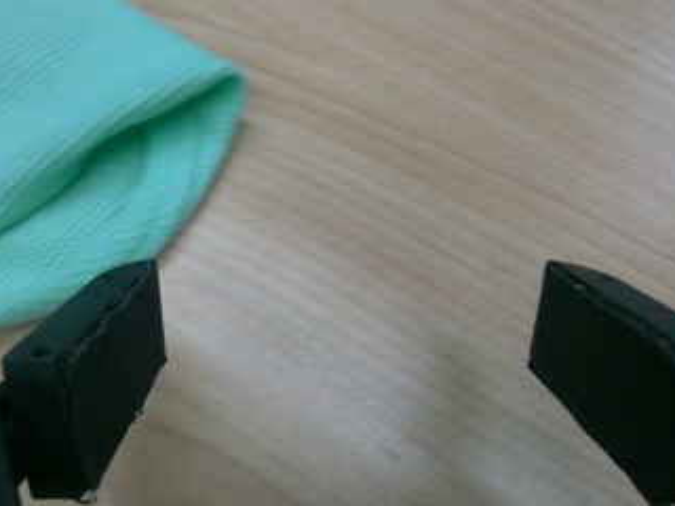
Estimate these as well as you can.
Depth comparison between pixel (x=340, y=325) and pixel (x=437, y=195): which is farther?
Pixel (x=437, y=195).
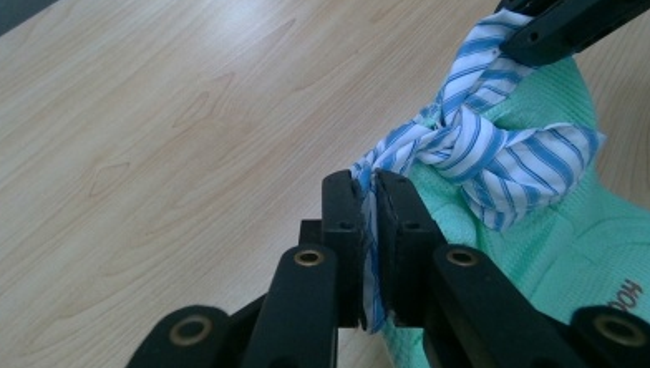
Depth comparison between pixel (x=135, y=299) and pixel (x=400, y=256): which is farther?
Pixel (x=135, y=299).
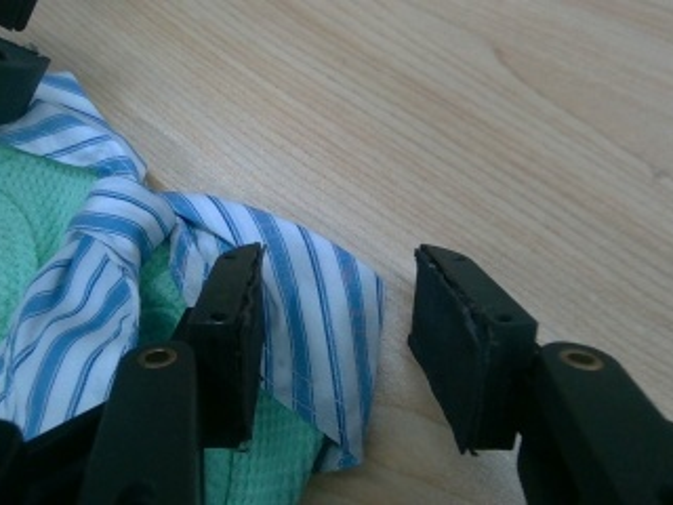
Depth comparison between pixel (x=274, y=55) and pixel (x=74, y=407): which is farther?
Pixel (x=274, y=55).
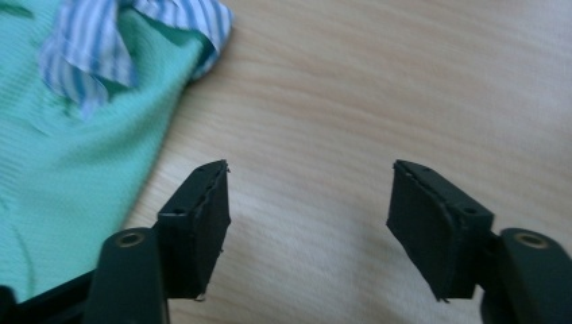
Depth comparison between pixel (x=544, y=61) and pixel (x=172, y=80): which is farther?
Pixel (x=544, y=61).
